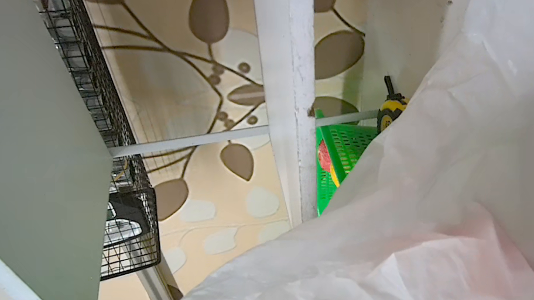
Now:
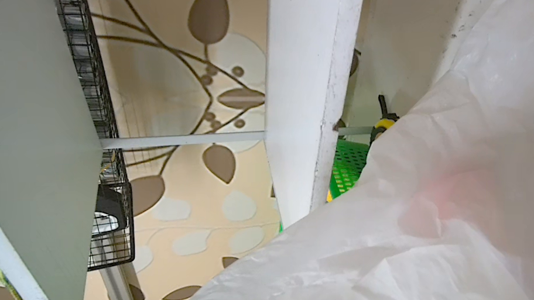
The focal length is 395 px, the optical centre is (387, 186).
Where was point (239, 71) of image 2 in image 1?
[245, 67]
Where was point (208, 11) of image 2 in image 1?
[207, 9]
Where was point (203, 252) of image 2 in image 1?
[233, 250]
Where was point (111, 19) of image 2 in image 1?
[115, 29]
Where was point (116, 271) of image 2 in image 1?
[152, 273]
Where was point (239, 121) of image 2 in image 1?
[251, 118]
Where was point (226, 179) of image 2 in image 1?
[246, 177]
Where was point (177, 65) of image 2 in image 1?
[184, 68]
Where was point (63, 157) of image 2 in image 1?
[63, 169]
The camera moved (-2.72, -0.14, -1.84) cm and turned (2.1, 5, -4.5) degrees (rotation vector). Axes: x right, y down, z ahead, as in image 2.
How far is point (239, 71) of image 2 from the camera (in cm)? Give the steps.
Match in image 1: (245, 67)
Lens distortion: small, but non-square pixels can throw off triangulation
Estimated depth ≈ 59.1 cm
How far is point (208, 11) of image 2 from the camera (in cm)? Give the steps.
Match in image 1: (207, 9)
Lens distortion: small, but non-square pixels can throw off triangulation
Estimated depth ≈ 52.1 cm
